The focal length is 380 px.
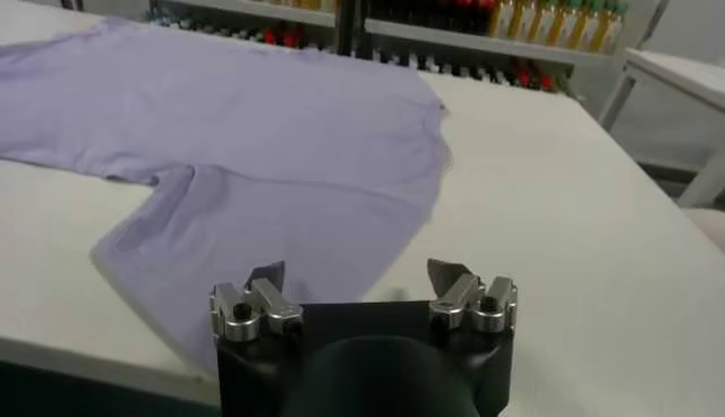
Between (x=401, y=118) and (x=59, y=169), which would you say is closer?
(x=59, y=169)

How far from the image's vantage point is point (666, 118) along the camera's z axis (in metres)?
2.031

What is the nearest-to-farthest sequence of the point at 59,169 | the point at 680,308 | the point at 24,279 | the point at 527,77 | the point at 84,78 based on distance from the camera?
the point at 24,279 → the point at 680,308 → the point at 59,169 → the point at 84,78 → the point at 527,77

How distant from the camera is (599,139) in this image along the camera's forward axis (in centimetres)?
50.3

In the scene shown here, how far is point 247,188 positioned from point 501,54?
1.525 metres

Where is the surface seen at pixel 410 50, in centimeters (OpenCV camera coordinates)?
(18.3, -67.6, 155.9)

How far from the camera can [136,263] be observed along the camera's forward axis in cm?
23.9

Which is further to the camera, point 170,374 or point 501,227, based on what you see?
point 501,227

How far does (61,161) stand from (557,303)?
40.7 cm

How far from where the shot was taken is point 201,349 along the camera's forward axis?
198 millimetres

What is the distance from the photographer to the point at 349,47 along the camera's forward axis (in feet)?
4.293

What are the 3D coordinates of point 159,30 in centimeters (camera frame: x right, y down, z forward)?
(-36.1, -31.8, 64.8)

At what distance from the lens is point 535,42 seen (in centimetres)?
132.4

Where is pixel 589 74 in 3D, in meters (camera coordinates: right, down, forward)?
(0.940, -0.584, 1.571)

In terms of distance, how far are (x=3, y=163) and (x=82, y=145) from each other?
0.178ft

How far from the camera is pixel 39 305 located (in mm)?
208

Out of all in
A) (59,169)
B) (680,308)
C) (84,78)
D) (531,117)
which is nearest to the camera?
(680,308)

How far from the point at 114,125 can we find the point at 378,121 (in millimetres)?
280

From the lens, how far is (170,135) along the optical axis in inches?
14.58

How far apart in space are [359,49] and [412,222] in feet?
4.083

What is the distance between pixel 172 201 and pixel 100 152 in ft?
0.352

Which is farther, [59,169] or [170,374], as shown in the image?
[59,169]

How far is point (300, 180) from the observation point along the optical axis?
13.25 inches
